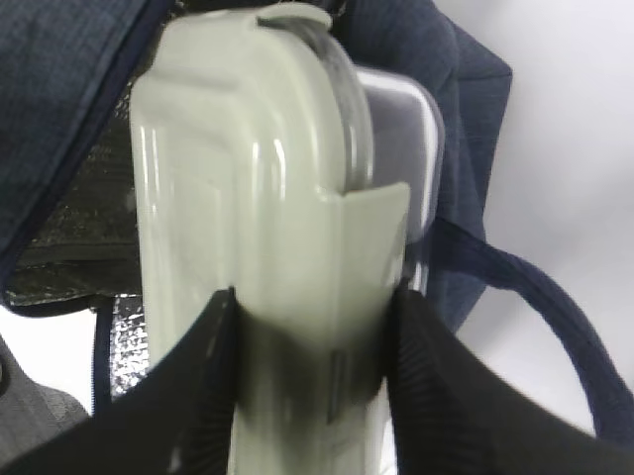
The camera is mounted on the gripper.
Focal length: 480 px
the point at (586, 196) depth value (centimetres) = 25.5
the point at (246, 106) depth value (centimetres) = 9.9
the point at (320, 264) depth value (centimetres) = 9.4
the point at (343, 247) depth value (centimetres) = 9.4
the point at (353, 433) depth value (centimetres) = 10.8
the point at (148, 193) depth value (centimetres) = 14.1
